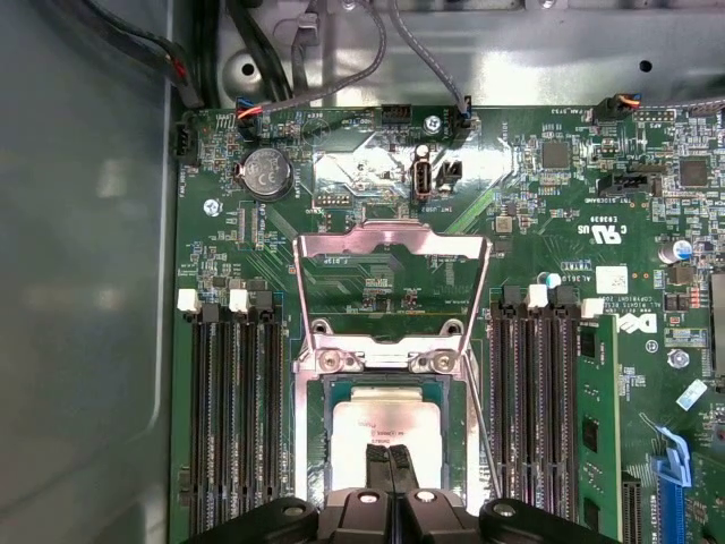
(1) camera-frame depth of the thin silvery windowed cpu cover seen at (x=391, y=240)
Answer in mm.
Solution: approximately 136 millimetres
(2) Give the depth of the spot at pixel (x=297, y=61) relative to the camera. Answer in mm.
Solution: approximately 212 millimetres
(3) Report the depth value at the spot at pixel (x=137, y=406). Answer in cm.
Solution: approximately 16.9 centimetres
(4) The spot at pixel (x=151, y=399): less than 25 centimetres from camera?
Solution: yep
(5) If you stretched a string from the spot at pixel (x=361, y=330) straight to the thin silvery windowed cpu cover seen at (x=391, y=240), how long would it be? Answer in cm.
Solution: approximately 6.3 centimetres
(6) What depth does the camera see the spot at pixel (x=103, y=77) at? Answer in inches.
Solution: approximately 5.7 inches
